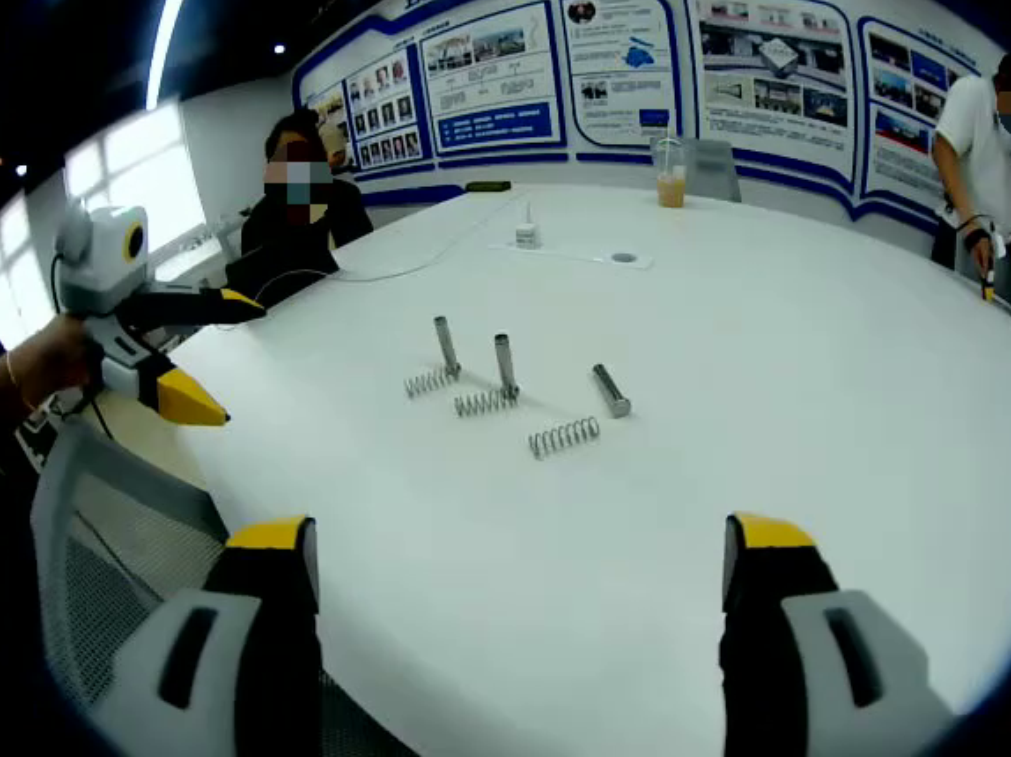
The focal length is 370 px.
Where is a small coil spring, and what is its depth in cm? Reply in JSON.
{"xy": [576, 432], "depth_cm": 27.6}
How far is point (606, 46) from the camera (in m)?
1.616
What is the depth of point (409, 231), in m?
0.849
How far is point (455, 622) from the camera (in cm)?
16.2
